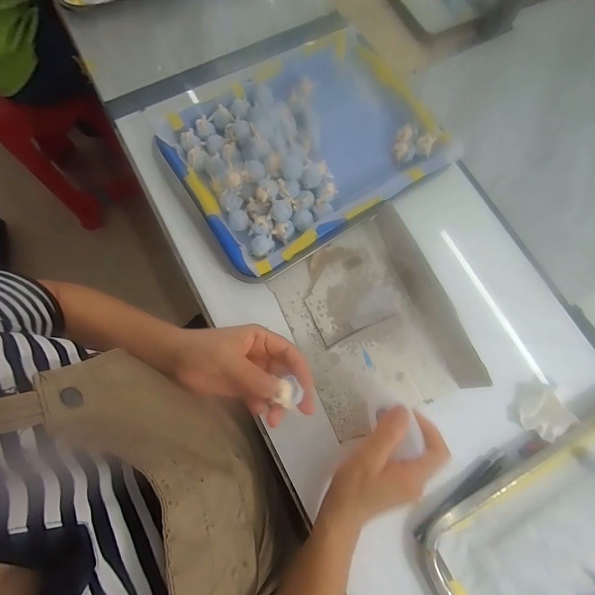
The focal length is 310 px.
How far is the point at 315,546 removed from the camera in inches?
10.99

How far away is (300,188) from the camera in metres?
0.386

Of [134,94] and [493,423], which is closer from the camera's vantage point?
[493,423]

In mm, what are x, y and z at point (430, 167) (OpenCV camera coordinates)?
(176, -172, 404)

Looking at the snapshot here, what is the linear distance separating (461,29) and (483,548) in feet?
2.343

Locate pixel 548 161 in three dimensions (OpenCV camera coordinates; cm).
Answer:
(36.0, -19.5, 43.7)

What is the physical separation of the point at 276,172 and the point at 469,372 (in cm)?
32.3

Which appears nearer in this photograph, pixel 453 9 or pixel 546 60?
pixel 546 60

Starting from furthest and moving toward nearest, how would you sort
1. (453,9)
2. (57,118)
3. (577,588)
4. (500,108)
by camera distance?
1. (57,118)
2. (453,9)
3. (500,108)
4. (577,588)

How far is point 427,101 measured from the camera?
1.433 feet

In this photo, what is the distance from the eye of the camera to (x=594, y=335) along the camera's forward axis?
1.235 ft

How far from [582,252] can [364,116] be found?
0.351 m

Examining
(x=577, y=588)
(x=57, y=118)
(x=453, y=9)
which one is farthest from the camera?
(x=57, y=118)

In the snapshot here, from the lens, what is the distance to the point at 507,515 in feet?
1.084

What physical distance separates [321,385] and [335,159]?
0.294 metres

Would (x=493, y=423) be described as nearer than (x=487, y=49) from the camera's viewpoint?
Yes

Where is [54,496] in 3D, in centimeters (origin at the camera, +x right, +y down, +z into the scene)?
(-13.6, 11.1, 17.0)

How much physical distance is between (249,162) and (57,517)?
14.26 inches

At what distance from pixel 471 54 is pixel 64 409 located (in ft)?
2.188

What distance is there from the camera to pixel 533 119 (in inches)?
17.29

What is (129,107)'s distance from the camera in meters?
0.455

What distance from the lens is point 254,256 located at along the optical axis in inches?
14.78

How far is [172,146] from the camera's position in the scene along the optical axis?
1.330 ft
